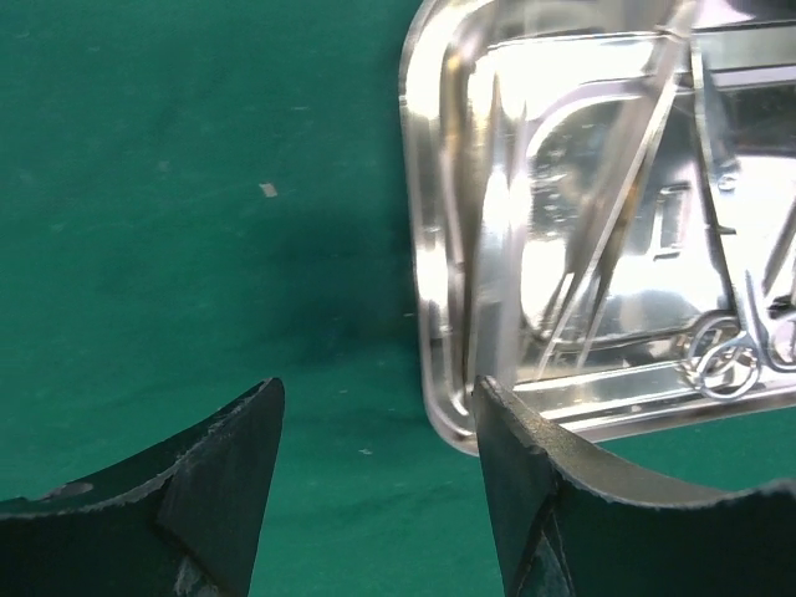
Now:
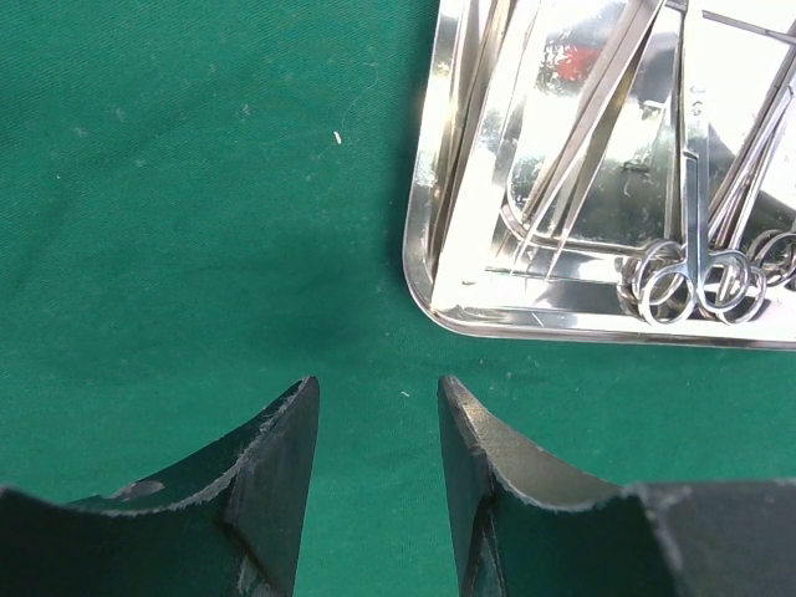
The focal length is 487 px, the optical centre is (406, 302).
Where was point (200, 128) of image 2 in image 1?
[116, 188]
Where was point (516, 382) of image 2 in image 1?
hidden
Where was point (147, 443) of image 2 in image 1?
hidden
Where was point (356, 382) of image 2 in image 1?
[312, 438]
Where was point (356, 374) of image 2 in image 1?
[312, 431]
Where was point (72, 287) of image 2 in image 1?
[4, 353]
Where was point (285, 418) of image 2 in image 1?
on the gripper
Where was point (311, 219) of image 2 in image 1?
[247, 277]
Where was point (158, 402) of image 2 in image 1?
[107, 459]
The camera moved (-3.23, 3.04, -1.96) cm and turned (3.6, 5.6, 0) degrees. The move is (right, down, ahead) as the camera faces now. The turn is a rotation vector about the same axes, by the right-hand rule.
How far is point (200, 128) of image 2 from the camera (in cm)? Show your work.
In image 1: (116, 188)
Lens distortion: small
With the camera's turn undone = (116, 188) rotated by (-3.6, -5.6, 0) degrees = (52, 213)
Parallax in x = 52 − 200 = -148 px
Pixels from centre = 52 − 406 = -354 px
Depth = (focal length × move right − pixels from centre × move ahead) ÷ parallax = (487 × (-3.23) − (-354) × (-1.96)) ÷ (-148) = (-1573.01 − 693.84) ÷ (-148) = -2266.85 ÷ (-148) = 15.3 cm
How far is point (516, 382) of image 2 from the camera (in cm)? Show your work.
In image 1: hidden, so can't triangulate
Estimated depth ≈ 21.1 cm
